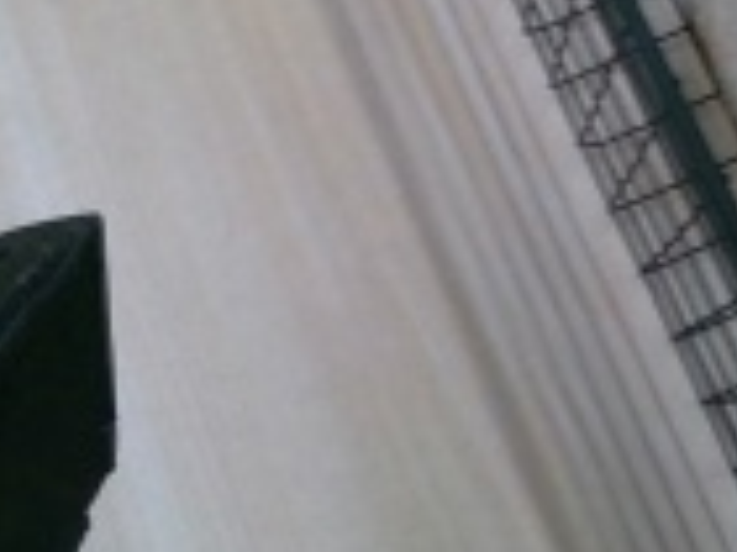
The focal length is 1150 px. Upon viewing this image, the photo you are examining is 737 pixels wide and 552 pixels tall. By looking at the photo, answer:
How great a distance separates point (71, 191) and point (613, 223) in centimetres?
10.6

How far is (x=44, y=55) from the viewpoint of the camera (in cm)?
23.4

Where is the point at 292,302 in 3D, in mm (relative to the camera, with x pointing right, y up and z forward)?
(-14, -5, 222)

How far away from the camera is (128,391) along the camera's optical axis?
0.222 metres

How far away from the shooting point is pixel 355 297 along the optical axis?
221 mm

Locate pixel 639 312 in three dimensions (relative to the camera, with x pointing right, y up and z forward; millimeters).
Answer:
(52, -7, 216)

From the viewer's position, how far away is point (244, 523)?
216 mm

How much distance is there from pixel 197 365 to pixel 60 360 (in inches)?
5.35

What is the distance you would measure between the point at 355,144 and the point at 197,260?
0.125 ft

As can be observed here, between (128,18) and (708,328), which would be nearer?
(708,328)

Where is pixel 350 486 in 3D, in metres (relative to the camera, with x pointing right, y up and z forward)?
(-0.003, -0.039, 0.216)

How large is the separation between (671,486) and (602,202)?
55mm

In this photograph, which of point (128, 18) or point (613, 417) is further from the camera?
point (128, 18)

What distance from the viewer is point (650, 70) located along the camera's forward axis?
140 millimetres

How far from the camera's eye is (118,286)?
225 mm

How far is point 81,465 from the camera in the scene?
0.297 feet

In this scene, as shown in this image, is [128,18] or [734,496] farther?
[128,18]

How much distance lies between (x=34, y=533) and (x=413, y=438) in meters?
0.137

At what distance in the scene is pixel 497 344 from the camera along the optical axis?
21.7 centimetres

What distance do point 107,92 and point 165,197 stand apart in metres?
0.025

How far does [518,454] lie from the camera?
0.214 metres
